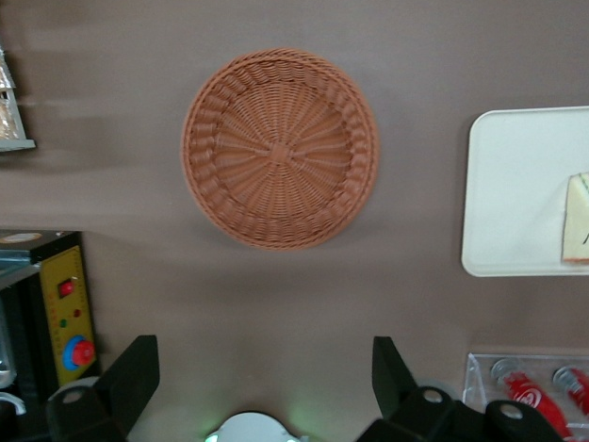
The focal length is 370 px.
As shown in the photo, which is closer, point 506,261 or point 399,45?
point 399,45

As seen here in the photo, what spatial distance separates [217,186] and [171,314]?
26.4 cm

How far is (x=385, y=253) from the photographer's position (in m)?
0.616

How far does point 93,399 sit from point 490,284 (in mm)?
645

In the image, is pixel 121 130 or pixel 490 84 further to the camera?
pixel 121 130

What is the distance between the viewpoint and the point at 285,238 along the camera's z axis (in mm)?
579

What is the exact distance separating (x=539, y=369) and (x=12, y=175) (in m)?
0.990

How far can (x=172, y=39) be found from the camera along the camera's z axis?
1.851 ft

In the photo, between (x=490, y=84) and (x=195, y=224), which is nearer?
(x=490, y=84)

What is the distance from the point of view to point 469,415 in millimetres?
102

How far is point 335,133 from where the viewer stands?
56.3 cm

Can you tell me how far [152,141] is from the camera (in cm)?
60.4

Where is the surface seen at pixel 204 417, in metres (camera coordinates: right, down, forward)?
(-0.181, 0.394, 0.723)

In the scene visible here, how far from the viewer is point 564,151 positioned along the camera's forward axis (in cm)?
55.5

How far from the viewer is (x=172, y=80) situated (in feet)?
1.898

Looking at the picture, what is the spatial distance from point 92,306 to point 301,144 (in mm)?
494

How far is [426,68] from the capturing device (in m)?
0.546

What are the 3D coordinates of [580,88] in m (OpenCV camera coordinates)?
(0.420, -0.195, 0.536)

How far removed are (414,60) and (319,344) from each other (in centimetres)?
49.9

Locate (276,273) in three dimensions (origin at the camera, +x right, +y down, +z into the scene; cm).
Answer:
(-3.1, 9.2, 64.0)

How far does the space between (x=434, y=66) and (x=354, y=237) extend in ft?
0.945
